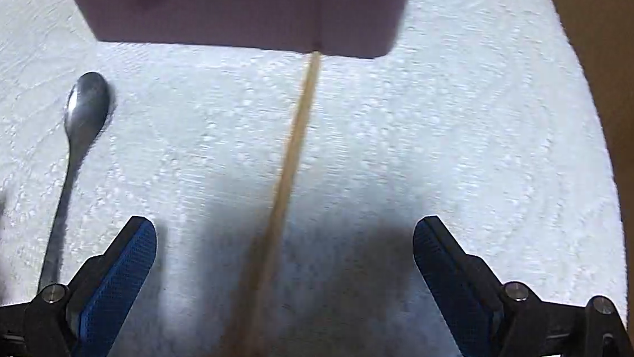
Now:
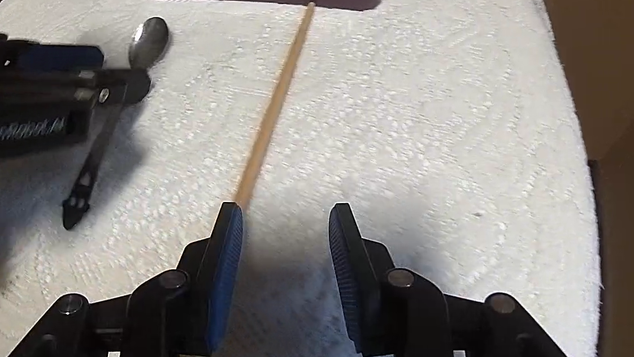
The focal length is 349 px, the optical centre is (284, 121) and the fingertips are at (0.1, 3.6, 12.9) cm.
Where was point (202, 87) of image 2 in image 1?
[166, 190]
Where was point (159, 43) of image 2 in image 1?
[98, 115]
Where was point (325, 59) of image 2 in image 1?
[329, 142]
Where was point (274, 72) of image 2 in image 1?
[261, 165]
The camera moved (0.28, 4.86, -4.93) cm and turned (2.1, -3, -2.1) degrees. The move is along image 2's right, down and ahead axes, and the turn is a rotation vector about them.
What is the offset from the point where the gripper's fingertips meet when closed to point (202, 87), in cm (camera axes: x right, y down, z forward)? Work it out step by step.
In image 1: (166, 190)
Lens distortion: small
Corrected for the turn = (166, 190) rotated by (-2.1, 3, 2.1) degrees = (183, 198)
Shift in y = 198 - 87 = 111 px
Pixels from centre = 198 - 121 = 77 px
Depth = (focal length * move down - pixels from centre * move ahead) / shift = (349 * 4.86 - 77 * (-4.93)) / 111 = (1696.14 - (-379.61)) / 111 = 2075.75 / 111 = 18.7 cm
Right of the camera = (x - centre x) * depth / focal length = (202 - 284) * 18.7 / 349 = -4.4 cm
Down from the camera = (y - centre y) * depth / focal length = (87 - 121) * 18.7 / 349 = -1.8 cm
Offset = (right, down, depth) - fingertips = (-4.4, -1.8, 18.7) - (0.1, 3.6, 12.9) = (-4.5, -5.4, 5.8) cm
Between the fingers? no
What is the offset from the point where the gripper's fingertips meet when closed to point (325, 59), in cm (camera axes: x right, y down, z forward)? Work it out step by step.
In image 1: (329, 142)
Lens distortion: small
Corrected for the turn = (329, 142) rotated by (-2.1, 3, 2.1) degrees = (347, 157)
Shift in y = 157 - 59 = 98 px
Pixels from centre = 157 - 121 = 36 px
Depth = (focal length * move down - pixels from centre * move ahead) / shift = (349 * 4.86 - 36 * (-4.93)) / 98 = (1696.14 - (-177.48)) / 98 = 1873.62 / 98 = 19.1 cm
Right of the camera = (x - centre x) * depth / focal length = (325 - 284) * 19.1 / 349 = 2.2 cm
Down from the camera = (y - centre y) * depth / focal length = (59 - 121) * 19.1 / 349 = -3.4 cm
Offset = (right, down, depth) - fingertips = (2.2, -3.4, 19.1) - (0.1, 3.6, 12.9) = (2.1, -7.0, 6.2) cm
Between the fingers? no
